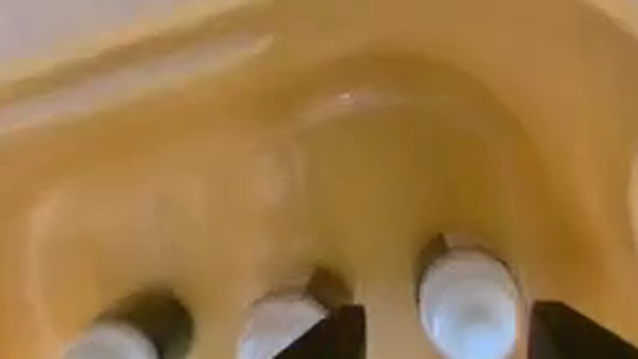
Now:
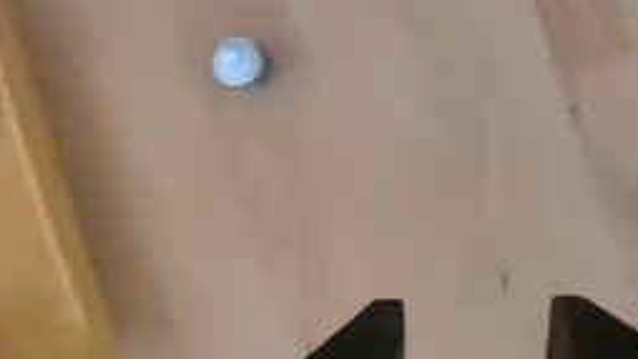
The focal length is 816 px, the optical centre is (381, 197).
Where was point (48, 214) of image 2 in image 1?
out of view
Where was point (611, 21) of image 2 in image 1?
out of view
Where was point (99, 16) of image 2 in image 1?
out of view
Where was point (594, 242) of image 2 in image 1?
out of view
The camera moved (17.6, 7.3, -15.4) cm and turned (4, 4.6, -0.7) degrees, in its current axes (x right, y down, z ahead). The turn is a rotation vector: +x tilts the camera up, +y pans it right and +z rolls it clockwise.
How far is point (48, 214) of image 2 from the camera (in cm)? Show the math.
Same point in image 1: out of view, so can't triangulate
Depth by eye ≈ 31.0 cm
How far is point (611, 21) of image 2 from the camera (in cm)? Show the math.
Same point in image 1: out of view, so can't triangulate
Depth by eye ≈ 34.1 cm
